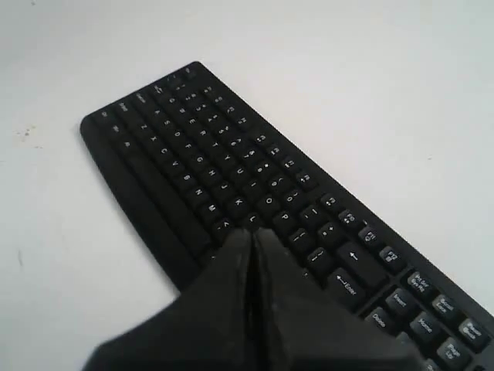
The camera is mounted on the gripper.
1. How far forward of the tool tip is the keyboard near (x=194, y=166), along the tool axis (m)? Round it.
0.20 m
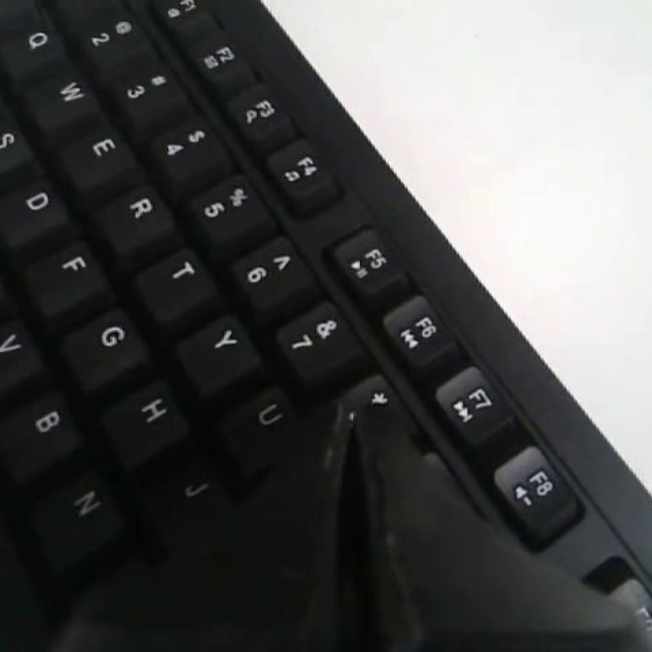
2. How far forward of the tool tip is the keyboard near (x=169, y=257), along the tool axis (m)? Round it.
0.04 m
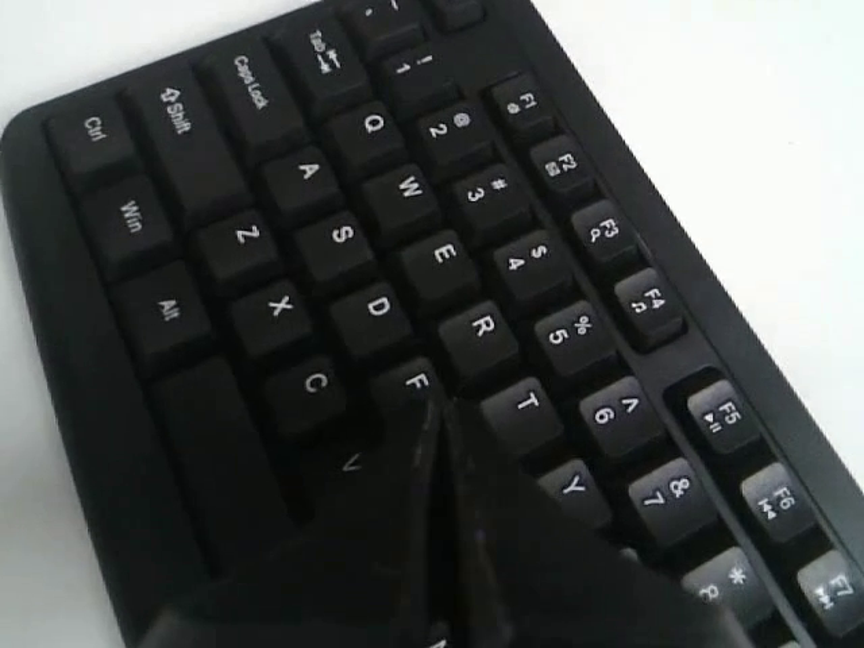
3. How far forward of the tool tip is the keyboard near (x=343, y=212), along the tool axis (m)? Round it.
0.05 m
